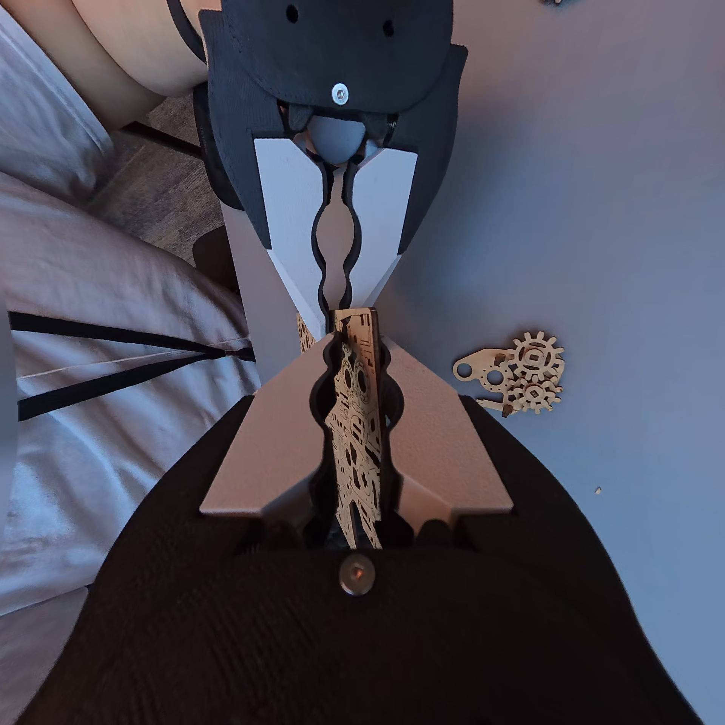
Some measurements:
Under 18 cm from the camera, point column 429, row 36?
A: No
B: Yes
B
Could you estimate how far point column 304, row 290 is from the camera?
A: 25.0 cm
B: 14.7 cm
B
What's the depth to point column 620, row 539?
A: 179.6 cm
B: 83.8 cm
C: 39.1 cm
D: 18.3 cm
D
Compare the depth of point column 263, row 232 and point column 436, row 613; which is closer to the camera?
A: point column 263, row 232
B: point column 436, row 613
B
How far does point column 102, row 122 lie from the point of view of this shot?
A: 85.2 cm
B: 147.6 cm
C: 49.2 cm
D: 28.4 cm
D
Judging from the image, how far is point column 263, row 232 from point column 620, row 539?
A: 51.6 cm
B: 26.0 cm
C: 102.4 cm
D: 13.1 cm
B
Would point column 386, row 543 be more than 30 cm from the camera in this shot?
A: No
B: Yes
A
